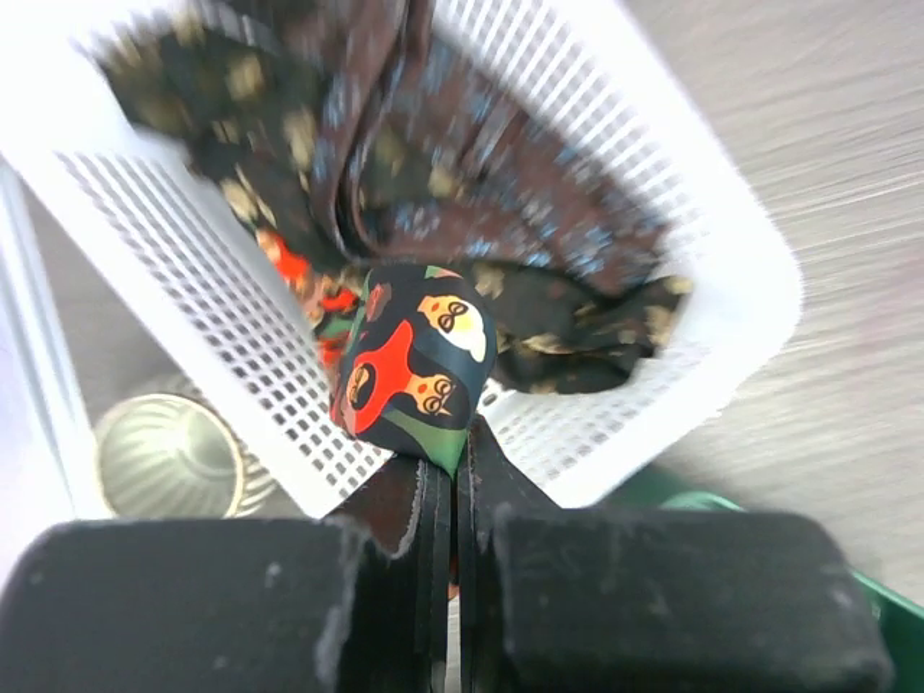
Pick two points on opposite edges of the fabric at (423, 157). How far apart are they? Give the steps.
Real size ≈ 17.3 cm
Edge pixels: (301, 289), (491, 85)
Size in the image = √((491 − 301)² + (289 − 85)²) = 279 px
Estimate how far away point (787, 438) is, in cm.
39.9
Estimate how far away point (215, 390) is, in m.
0.28
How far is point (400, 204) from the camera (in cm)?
34.6
